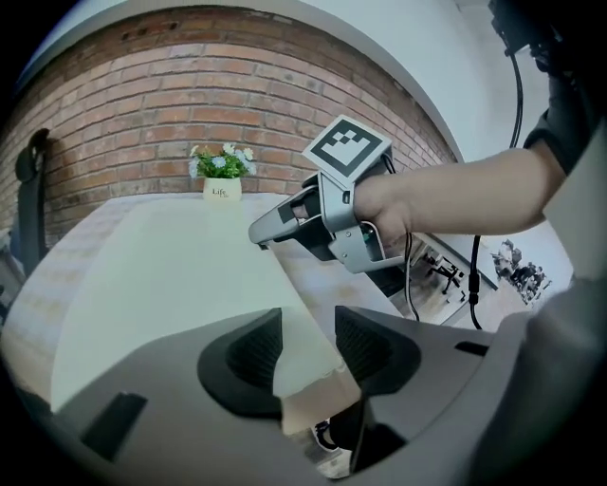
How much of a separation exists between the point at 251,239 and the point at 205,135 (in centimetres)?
46.1

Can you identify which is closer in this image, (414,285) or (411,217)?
(411,217)

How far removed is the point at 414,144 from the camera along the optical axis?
67.9 cm

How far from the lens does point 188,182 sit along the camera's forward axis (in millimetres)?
409

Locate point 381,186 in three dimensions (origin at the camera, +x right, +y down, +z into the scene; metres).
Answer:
(0.071, -0.051, 0.119)

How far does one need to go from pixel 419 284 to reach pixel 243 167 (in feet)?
7.542

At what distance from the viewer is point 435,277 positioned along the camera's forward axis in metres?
1.804

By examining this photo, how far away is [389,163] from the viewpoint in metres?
0.125

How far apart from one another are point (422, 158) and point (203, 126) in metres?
1.272

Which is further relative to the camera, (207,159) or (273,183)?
(273,183)

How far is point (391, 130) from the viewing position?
57.6cm

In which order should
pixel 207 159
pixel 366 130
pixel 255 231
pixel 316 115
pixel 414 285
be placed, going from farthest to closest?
1. pixel 414 285
2. pixel 316 115
3. pixel 207 159
4. pixel 255 231
5. pixel 366 130

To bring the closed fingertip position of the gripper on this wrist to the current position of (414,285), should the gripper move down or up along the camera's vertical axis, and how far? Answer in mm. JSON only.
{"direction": "down", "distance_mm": 533}

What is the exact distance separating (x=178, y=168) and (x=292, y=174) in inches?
16.81

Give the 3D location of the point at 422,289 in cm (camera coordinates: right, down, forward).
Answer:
(159.2, 64.8, 156.3)

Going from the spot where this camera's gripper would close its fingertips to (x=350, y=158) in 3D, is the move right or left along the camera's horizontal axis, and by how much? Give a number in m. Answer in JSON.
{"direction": "right", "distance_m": 0.033}

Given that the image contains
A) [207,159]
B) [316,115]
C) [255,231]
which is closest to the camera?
[255,231]

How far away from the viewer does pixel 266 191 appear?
55.2 cm

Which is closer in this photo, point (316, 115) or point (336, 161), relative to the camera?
point (336, 161)

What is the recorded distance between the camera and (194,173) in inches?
12.46

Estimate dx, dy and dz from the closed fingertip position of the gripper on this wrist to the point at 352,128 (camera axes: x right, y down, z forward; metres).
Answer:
(0.039, -0.164, 0.005)

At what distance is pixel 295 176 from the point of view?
0.560 m

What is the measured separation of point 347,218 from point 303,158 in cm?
51.3

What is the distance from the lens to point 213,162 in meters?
0.319

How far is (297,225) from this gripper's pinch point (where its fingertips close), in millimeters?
87

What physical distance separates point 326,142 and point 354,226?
0.088m

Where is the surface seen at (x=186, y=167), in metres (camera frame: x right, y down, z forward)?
(-0.409, -0.255, 0.379)
